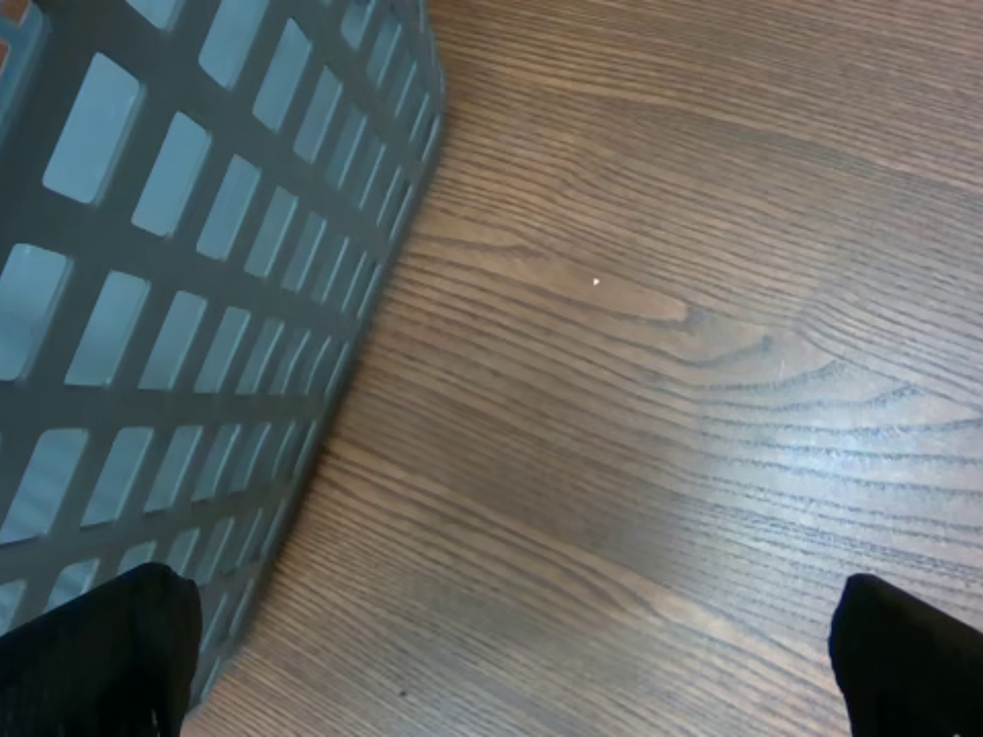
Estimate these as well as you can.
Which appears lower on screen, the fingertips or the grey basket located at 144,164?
the fingertips
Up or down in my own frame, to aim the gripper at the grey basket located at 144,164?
up
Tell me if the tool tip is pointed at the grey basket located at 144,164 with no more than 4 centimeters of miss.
nope
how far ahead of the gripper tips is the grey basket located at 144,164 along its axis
about 7.2 centimeters
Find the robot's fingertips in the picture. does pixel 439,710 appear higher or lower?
lower
